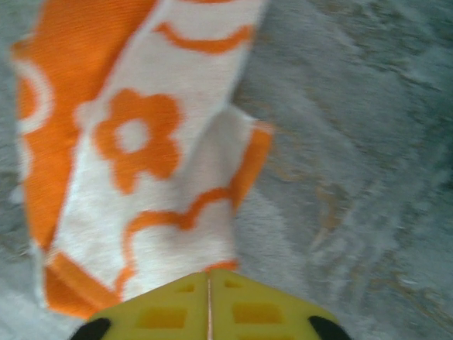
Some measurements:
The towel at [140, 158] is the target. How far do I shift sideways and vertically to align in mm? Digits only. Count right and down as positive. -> (-32, -17)
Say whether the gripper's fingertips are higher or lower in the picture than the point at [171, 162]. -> lower
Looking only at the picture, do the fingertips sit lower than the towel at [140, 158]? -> yes
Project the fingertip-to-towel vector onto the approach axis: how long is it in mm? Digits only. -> 61
